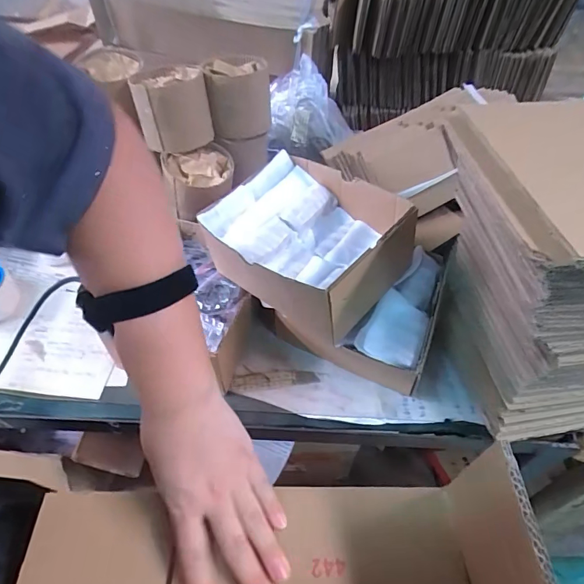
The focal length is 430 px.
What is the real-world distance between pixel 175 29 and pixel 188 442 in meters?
0.713

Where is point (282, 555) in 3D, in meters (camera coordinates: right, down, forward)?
(-0.007, 0.198, 0.322)

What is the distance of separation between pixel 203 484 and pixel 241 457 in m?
0.036

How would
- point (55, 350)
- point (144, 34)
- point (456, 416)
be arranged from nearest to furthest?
point (456, 416) → point (55, 350) → point (144, 34)

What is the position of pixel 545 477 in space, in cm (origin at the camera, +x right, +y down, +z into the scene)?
(42.4, 31.0, 71.6)

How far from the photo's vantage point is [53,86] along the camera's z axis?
228mm

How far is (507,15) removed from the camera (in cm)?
68.5

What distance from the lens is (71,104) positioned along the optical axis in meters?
0.237

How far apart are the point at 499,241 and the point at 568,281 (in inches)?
3.96

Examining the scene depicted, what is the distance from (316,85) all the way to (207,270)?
0.332 m

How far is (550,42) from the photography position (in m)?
0.714

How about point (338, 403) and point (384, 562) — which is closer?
point (384, 562)

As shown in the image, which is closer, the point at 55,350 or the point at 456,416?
the point at 456,416

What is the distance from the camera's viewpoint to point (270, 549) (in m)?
0.322

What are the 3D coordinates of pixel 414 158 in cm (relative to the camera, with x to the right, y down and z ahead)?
(17.3, -18.8, 60.3)

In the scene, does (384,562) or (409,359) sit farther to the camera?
(409,359)

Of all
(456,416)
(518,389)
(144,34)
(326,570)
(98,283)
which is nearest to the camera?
(98,283)

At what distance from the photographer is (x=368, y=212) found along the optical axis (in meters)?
0.509

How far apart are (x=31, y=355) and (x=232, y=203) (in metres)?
0.331

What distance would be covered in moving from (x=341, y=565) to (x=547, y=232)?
0.294 m

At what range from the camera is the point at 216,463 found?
327mm

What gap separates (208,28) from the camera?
71.5 cm

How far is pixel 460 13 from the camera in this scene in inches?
26.68
